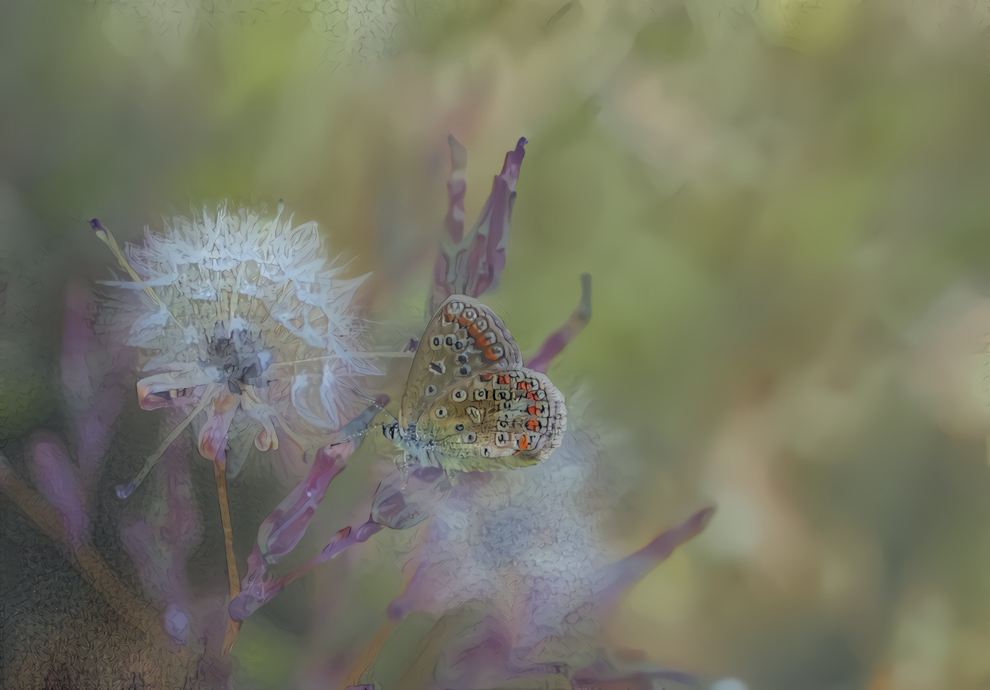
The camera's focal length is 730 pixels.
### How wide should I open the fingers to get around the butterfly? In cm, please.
1.6 centimetres

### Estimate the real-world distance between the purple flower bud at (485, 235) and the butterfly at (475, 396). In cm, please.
1.7 centimetres

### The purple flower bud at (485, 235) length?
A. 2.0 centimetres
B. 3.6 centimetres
A

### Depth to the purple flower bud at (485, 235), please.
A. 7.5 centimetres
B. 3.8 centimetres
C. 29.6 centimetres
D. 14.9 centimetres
A

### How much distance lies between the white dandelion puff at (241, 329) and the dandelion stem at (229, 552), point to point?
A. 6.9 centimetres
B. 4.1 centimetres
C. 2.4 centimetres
C

